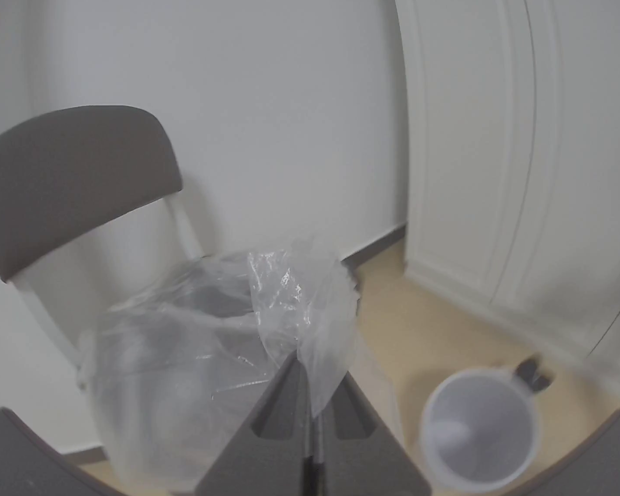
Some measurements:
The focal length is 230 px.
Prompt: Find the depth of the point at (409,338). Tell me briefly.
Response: The camera is separated from the point at (409,338) by 719 mm.

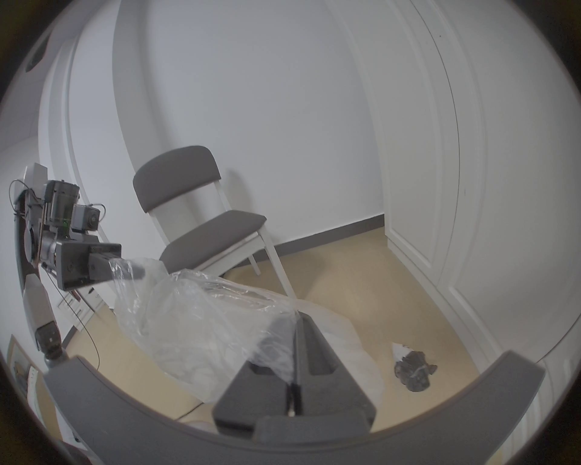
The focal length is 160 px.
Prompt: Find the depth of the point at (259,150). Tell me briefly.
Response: The camera is separated from the point at (259,150) by 754 mm.

